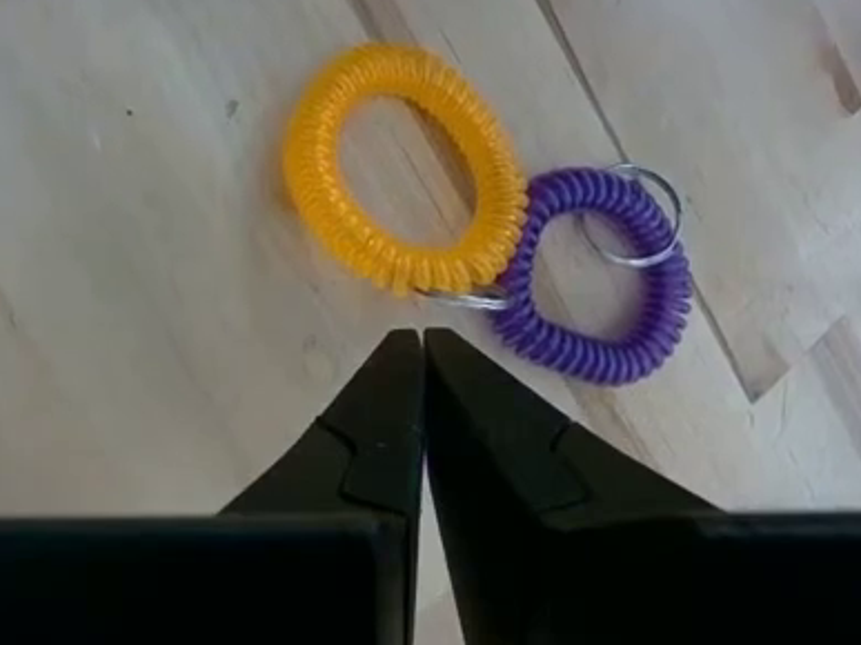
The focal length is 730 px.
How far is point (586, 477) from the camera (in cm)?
6.4
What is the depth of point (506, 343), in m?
0.161
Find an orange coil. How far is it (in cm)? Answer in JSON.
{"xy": [379, 70], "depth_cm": 15.0}
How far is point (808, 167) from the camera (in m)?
0.203
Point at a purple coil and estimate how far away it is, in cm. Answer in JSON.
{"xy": [597, 192], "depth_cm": 16.7}
